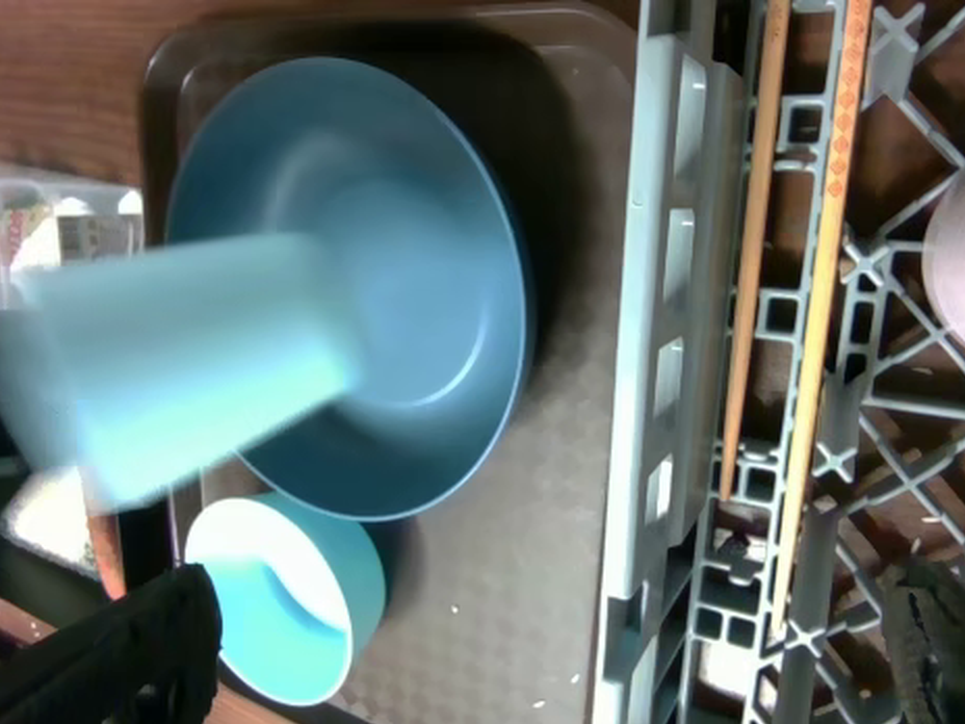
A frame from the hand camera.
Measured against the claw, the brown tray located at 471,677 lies left.
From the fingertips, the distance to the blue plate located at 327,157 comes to 0.29 meters.
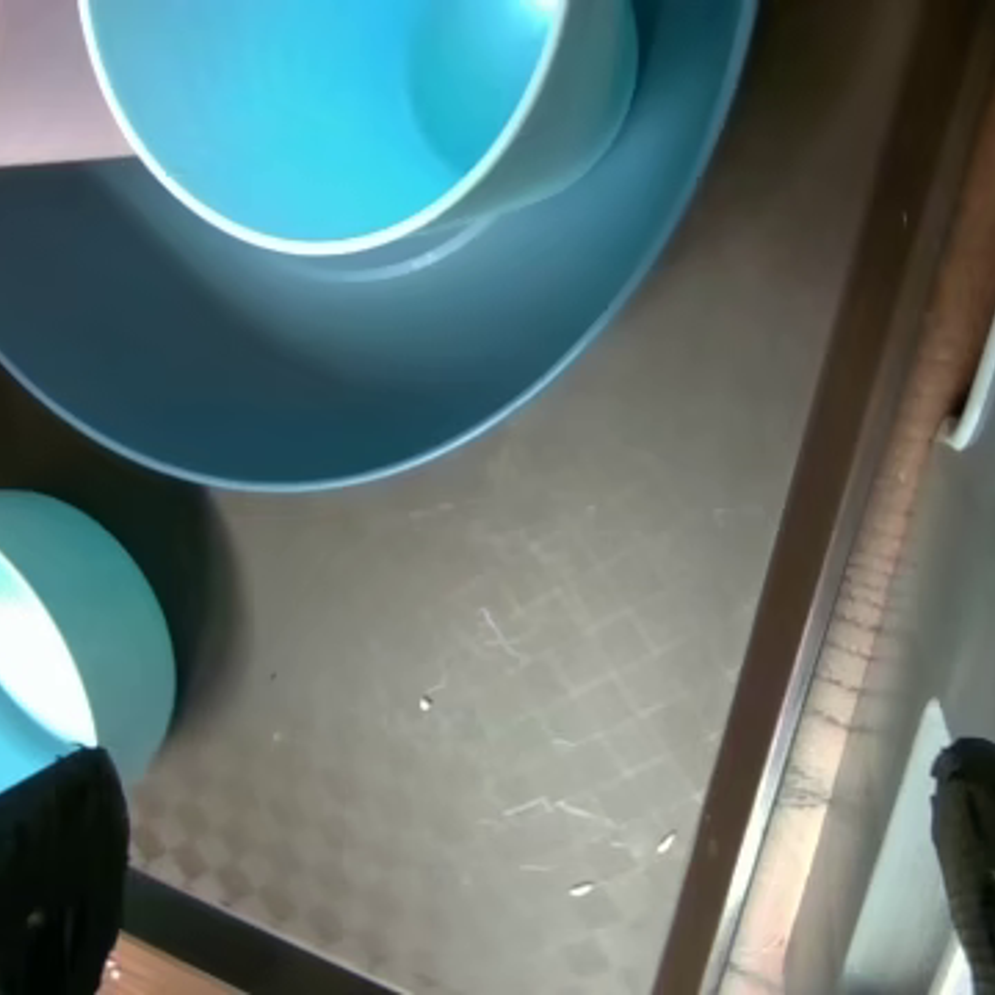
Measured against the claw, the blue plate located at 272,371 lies left.
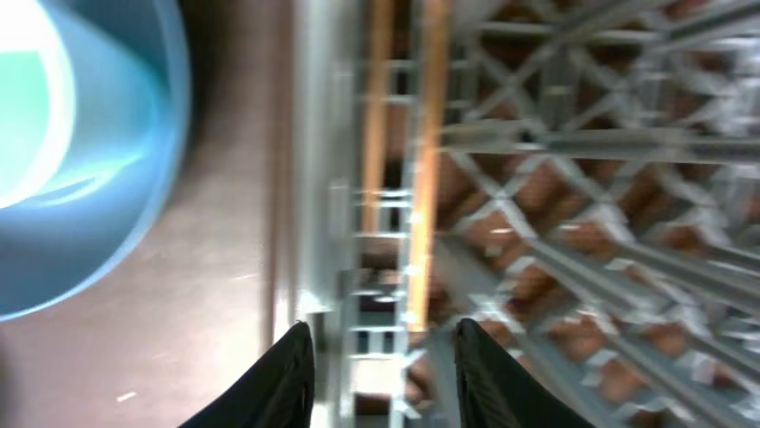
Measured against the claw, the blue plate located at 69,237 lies left.
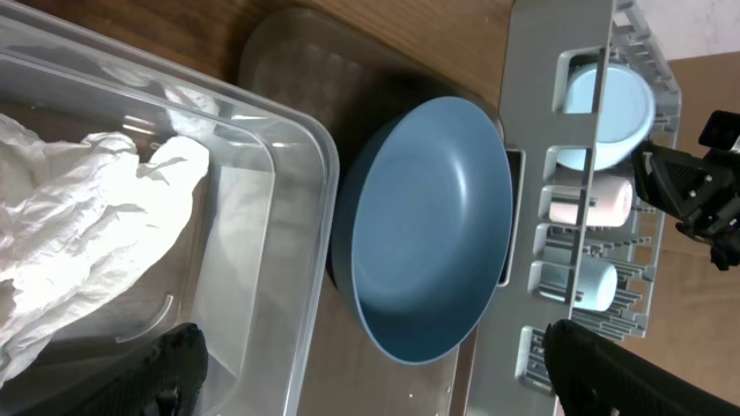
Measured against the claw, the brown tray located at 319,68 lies left.
